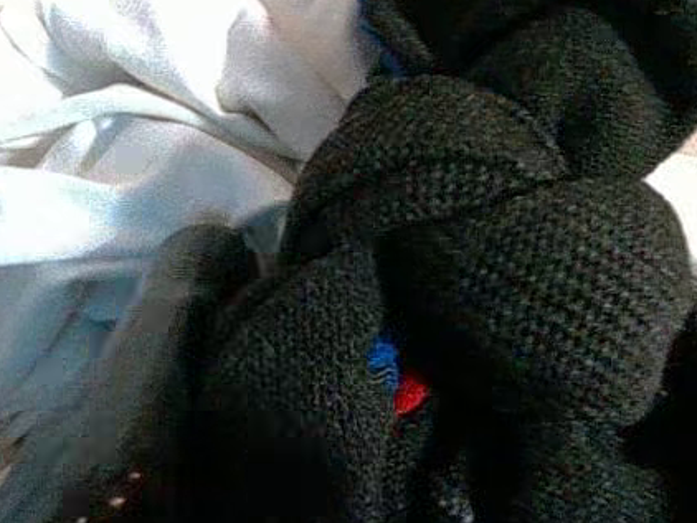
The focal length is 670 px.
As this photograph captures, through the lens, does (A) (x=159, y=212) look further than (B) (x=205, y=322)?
Yes

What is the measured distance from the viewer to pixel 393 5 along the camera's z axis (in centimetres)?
8.3

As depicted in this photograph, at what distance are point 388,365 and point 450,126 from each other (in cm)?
2.3

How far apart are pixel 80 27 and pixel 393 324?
0.267ft

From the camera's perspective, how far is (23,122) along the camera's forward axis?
11.6 cm

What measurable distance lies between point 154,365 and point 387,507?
1.02 inches

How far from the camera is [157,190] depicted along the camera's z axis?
10.2cm

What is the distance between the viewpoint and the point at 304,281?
0.06m

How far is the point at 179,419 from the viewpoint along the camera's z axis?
61 mm

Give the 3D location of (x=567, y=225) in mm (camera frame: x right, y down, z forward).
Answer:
(19, -3, 58)

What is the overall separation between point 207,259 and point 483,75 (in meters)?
0.04

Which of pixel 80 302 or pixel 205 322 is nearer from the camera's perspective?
pixel 205 322

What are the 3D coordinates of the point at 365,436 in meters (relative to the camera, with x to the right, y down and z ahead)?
(0.001, 0.015, 0.060)

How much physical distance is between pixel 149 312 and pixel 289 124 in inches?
1.63

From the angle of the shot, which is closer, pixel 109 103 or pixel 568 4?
pixel 568 4

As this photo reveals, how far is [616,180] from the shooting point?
61 millimetres

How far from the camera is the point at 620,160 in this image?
0.221 ft

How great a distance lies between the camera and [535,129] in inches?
2.45

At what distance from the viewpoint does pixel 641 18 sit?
6.4 cm

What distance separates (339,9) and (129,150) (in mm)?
41

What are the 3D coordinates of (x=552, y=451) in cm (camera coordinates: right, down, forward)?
(1.8, 1.6, 5.9)
